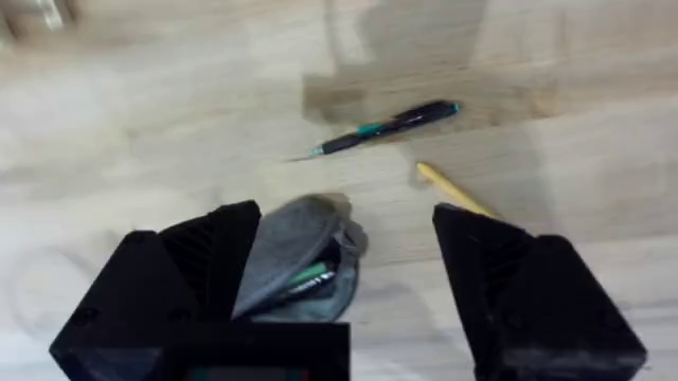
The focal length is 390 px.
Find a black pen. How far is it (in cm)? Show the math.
Position in the image: (387, 126)
Endpoints: (312, 151), (456, 103)
Apparent size = √((456 - 312)² + (151 - 103)²) = 152 px
True size ≈ 14.0 cm
Depth = focal length × true size / apparent size = 390 × 14.0 / 152 = 35.9 cm
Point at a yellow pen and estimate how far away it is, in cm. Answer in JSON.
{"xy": [450, 188], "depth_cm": 36.8}
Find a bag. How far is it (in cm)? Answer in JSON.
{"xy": [298, 249], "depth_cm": 36.2}
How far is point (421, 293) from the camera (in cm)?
43.3
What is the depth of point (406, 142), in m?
0.366
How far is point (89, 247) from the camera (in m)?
0.465
